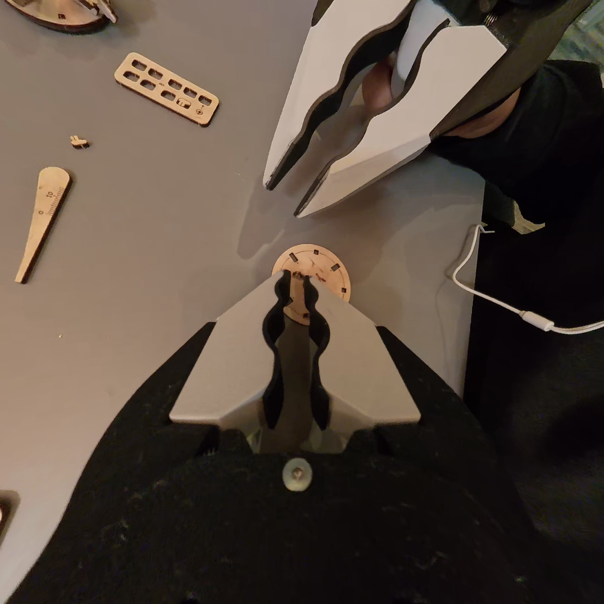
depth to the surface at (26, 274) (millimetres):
116
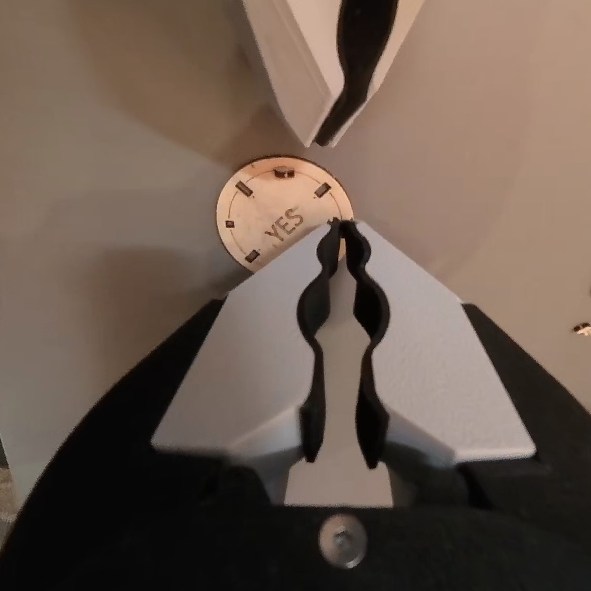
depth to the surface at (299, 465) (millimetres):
257
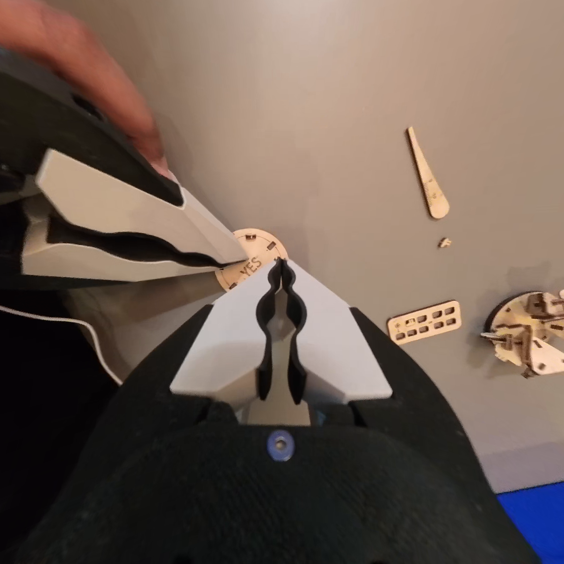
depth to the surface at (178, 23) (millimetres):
125
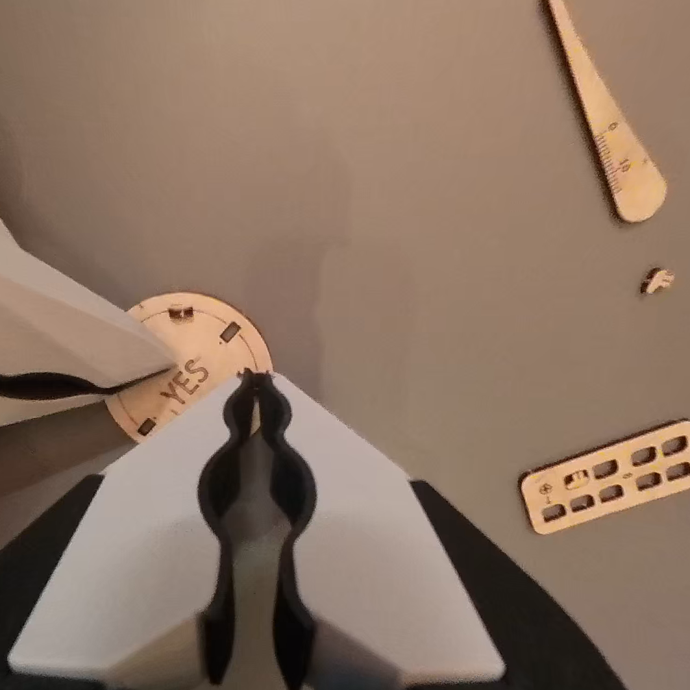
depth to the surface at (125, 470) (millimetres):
88
